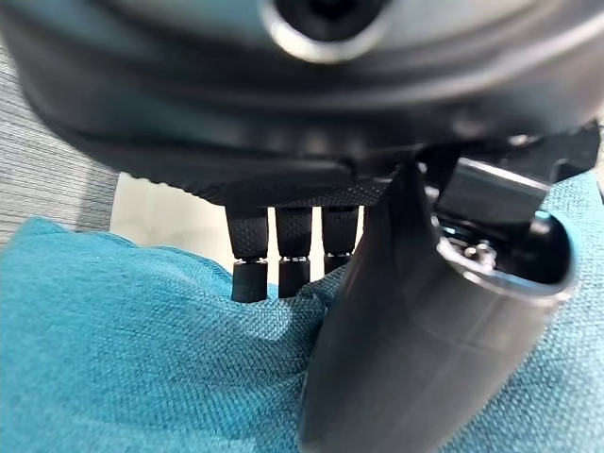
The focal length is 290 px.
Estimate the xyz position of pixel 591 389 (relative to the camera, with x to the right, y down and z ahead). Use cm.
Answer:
(6.7, 3.7, 6.8)

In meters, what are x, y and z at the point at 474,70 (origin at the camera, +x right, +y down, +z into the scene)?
(0.026, -0.028, 0.047)

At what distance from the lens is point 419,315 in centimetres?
6.2

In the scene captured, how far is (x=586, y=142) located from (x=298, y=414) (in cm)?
10.5

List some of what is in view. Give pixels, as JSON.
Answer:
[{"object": "blue cushion", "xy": [142, 349]}]

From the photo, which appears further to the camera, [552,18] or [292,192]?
[292,192]

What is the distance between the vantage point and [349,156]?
6.2 centimetres

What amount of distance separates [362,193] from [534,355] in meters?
0.063

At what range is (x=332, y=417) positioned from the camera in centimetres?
8.4

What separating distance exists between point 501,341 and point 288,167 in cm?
5.8

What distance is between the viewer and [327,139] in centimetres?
5.8

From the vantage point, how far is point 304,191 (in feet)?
0.291

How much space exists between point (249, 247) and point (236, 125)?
0.255 feet

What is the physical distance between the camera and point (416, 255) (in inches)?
2.37

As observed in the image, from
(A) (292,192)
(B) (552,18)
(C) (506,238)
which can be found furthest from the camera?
(A) (292,192)

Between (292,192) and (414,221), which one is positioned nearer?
(414,221)

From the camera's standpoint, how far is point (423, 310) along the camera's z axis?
0.061 m

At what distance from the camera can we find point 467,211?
0.208ft
